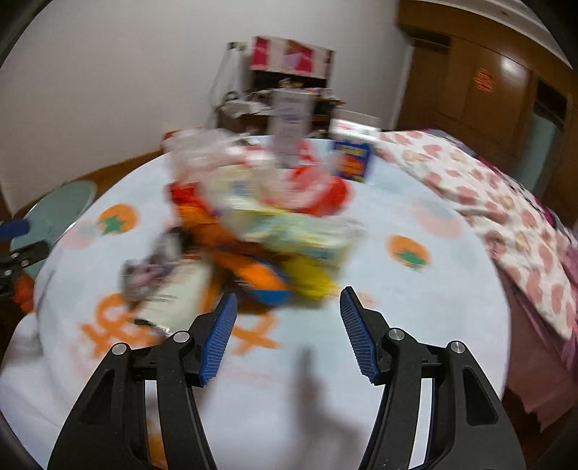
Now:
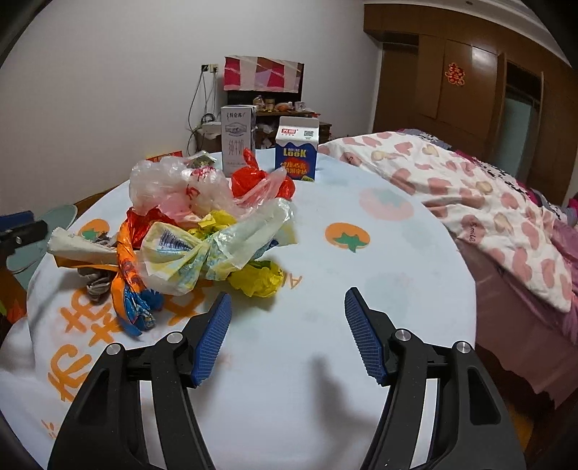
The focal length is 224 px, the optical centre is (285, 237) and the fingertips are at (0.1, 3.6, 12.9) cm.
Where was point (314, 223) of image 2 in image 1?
[373, 231]
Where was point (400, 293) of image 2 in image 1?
[454, 316]
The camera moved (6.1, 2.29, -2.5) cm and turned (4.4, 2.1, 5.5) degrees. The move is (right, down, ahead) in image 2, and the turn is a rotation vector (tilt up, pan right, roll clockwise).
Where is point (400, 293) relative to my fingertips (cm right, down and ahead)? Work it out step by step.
Match in image 1: (454, 316)
Lens distortion: too large to triangulate
Estimated depth ~ 18.8 cm
Right of the camera ~ 11.0 cm
Down from the camera ~ 5.3 cm
From the fingertips = (right, down, depth) - fingertips = (11.0, 5.3, 18.8) - (0.1, 3.6, 12.9) = (10.9, 1.7, 5.9) cm
If I closed now, would that point be between the fingertips? no
